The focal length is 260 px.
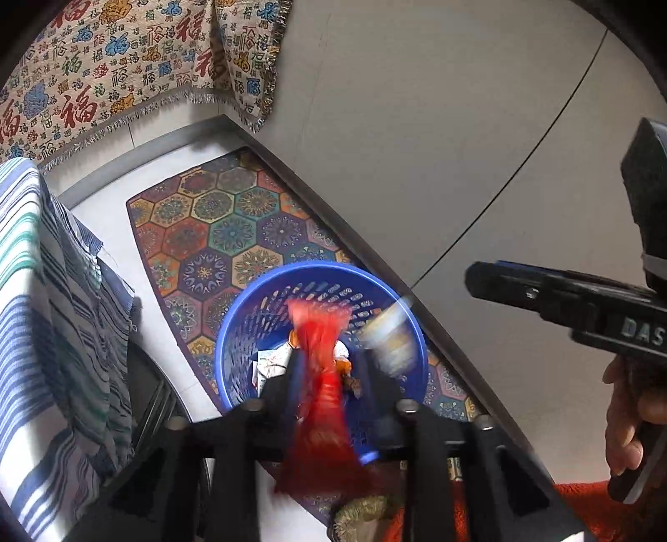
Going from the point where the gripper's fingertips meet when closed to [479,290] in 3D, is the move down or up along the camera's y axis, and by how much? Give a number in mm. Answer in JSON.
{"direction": "up", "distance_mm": 30}

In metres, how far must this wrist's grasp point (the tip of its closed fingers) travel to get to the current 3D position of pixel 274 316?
0.291

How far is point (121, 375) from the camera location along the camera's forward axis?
233mm

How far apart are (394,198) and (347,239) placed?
0.217 m

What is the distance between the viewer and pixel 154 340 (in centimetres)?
46.1

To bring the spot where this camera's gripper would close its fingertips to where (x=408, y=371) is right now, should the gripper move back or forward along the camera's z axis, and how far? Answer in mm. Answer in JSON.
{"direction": "forward", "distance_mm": 192}

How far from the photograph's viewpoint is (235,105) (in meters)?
0.567

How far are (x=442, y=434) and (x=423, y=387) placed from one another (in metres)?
0.248

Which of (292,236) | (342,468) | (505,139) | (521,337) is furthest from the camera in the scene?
(292,236)

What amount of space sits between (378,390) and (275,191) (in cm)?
73.5

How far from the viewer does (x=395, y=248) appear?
0.509 m

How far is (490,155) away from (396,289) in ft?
1.226

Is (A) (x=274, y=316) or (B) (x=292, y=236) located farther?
(B) (x=292, y=236)

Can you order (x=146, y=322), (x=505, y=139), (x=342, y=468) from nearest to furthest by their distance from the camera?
(x=342, y=468), (x=505, y=139), (x=146, y=322)

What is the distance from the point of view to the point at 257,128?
0.565 m

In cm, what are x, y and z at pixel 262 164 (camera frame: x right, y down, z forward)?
(-22.7, -40.0, 77.8)

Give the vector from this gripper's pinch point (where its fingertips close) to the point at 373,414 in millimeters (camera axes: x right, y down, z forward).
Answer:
(16, 12, -50)

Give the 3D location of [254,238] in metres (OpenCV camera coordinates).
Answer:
(-0.197, -0.113, 0.636)

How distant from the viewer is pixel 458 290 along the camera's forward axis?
1.416 ft

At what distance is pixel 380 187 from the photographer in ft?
1.473

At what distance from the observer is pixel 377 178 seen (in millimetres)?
442

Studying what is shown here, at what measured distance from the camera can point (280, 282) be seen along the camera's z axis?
0.337 metres

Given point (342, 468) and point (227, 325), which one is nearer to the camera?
point (342, 468)

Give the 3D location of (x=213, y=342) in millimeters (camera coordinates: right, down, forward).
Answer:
(-252, 134, 500)

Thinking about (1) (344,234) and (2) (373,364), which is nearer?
(2) (373,364)

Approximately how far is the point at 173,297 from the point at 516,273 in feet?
2.035

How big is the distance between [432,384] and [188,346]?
581 mm
